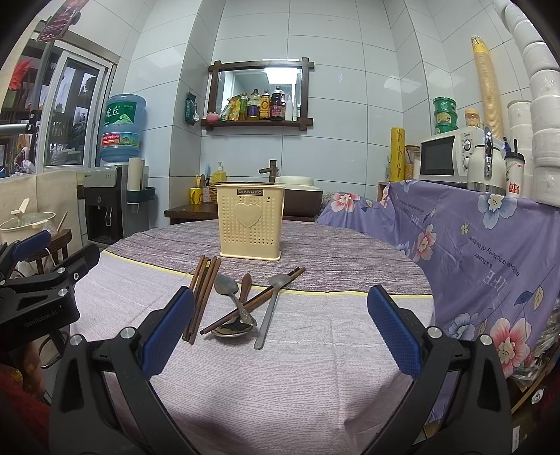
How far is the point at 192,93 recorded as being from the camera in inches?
44.23

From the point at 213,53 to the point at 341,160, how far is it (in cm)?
132.1

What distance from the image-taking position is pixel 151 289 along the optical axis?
0.289 meters

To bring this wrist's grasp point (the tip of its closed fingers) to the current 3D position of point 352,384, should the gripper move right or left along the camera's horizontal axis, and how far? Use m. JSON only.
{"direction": "right", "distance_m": 0.063}

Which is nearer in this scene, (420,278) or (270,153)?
(420,278)

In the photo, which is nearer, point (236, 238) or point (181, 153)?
point (236, 238)

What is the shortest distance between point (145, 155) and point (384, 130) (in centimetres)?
157.5

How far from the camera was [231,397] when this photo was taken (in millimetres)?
132

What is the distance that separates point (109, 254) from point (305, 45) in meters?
1.739

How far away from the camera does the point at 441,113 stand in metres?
0.768

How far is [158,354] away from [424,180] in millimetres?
1223

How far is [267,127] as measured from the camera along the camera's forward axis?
1355 millimetres

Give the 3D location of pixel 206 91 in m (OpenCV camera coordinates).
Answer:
(-0.551, -0.998, 1.306)

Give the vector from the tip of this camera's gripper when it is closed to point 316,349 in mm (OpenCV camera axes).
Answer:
(36, 92, 67)

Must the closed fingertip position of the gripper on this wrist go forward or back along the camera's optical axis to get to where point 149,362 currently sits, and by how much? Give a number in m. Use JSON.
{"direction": "back", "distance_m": 0.074}

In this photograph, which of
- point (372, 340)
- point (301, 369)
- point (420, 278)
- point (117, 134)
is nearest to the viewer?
point (301, 369)

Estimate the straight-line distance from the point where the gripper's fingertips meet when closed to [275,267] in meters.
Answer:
0.289

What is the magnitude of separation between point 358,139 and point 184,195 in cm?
121.3

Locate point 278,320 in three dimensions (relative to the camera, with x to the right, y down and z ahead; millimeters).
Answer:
(-4, 117, 251)

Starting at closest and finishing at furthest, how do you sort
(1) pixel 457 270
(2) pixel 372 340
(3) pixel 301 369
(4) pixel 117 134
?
(3) pixel 301 369 → (2) pixel 372 340 → (1) pixel 457 270 → (4) pixel 117 134

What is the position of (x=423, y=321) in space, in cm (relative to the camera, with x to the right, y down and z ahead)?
(19.7, 13.1, 22.7)

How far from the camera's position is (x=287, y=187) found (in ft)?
3.122

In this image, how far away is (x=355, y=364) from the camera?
0.560 feet

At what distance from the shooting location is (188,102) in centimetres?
106.8

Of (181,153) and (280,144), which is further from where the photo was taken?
(280,144)

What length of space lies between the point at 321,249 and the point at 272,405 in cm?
42.1

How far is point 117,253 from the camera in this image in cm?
40.6
